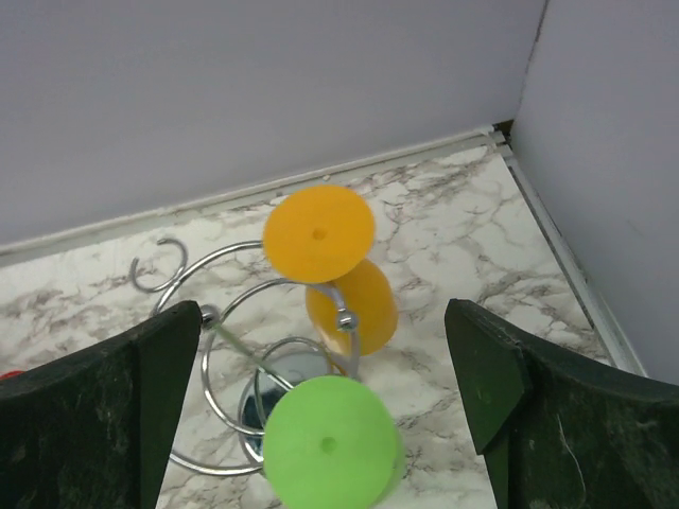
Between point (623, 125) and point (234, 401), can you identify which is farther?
point (234, 401)

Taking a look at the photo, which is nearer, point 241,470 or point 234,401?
point 241,470

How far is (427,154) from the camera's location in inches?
24.90

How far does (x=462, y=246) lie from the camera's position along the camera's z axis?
54.8 centimetres

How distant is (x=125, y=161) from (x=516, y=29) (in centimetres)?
53.3

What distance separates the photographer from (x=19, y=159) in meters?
0.523

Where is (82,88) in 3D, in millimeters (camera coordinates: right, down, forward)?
(-290, -188, 461)

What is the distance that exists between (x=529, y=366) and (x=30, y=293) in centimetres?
71.2

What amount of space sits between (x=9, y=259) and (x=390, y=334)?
0.618m

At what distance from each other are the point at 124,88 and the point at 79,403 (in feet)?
1.612

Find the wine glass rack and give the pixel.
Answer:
(271, 387)

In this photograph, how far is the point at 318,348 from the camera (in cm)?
50.3

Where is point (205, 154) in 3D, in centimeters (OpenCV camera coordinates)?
(-19.0, -14.2, 58.0)

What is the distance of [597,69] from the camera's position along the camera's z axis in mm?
434

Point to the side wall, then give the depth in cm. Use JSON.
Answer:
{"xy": [615, 159], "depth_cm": 44.1}

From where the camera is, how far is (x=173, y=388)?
0.404ft

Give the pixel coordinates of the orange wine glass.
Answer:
(319, 233)

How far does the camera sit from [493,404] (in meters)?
0.107

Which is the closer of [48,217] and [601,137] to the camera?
[601,137]

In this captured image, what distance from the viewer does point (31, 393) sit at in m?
0.070
